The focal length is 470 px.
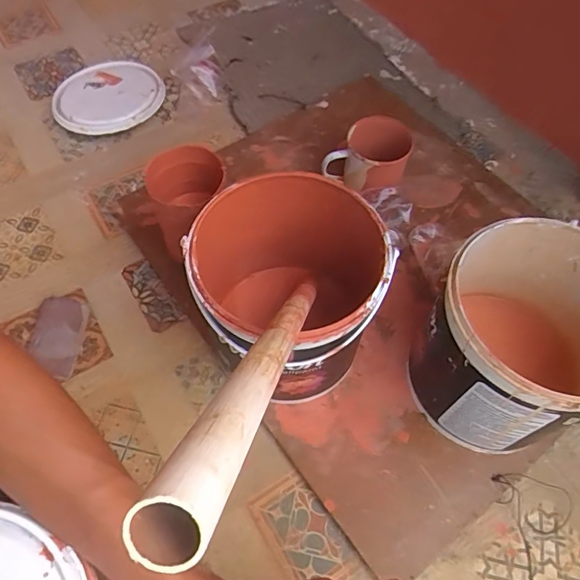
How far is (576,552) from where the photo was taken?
18.52 inches

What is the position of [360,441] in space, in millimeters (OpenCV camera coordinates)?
(76, 164, 513)

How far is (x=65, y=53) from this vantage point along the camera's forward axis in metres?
0.83

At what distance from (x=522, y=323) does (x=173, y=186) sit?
430 mm

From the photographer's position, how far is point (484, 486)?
1.620 feet

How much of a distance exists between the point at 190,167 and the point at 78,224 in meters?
0.22

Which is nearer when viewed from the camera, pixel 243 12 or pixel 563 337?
pixel 563 337

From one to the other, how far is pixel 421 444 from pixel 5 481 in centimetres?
38.8

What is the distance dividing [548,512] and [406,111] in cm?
60.6

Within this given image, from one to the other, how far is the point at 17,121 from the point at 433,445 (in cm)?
77.3

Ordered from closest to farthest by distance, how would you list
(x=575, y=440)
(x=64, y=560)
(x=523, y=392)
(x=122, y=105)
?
(x=64, y=560) → (x=523, y=392) → (x=575, y=440) → (x=122, y=105)

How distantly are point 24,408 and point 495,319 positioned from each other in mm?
485

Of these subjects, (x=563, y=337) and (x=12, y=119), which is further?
(x=12, y=119)

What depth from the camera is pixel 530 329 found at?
1.764ft

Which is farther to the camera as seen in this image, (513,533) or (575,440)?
(575,440)

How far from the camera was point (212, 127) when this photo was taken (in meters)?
0.75

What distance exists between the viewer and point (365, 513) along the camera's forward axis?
47.8cm

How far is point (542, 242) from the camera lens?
0.46 metres

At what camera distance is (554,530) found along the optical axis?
0.48 metres

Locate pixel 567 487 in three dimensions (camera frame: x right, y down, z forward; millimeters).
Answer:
(293, 208, 500)

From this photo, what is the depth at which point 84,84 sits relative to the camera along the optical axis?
30.10 inches

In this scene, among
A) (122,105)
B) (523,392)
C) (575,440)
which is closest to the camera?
(523,392)

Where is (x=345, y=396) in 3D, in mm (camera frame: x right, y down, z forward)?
(63, 121, 537)
